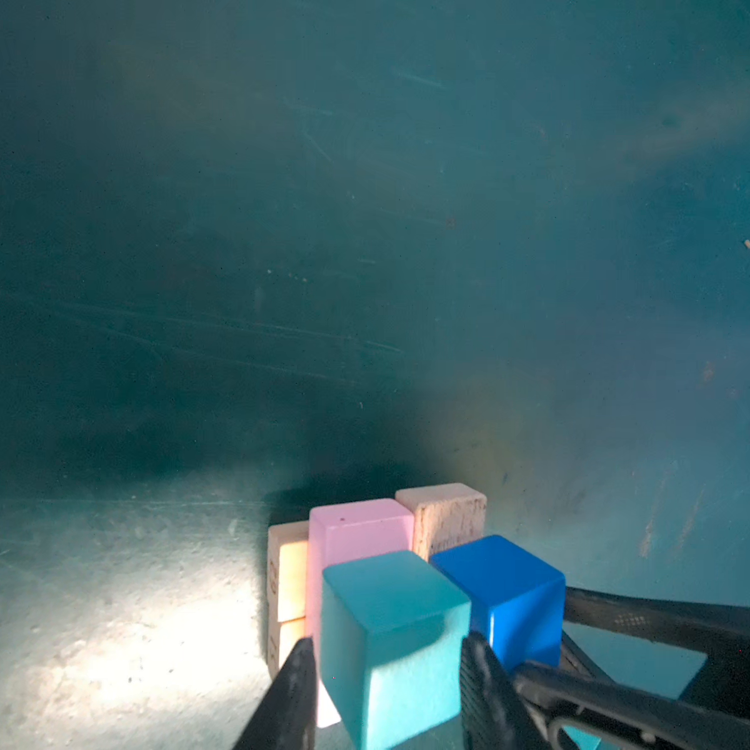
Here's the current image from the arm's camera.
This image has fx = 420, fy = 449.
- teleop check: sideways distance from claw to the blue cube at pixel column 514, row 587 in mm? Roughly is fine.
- right by 38 millimeters
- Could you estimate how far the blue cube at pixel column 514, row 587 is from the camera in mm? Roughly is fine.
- around 122 millimeters
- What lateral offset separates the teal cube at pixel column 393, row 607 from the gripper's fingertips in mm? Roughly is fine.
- right by 2 millimeters
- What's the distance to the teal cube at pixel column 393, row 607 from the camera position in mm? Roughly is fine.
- around 104 millimeters
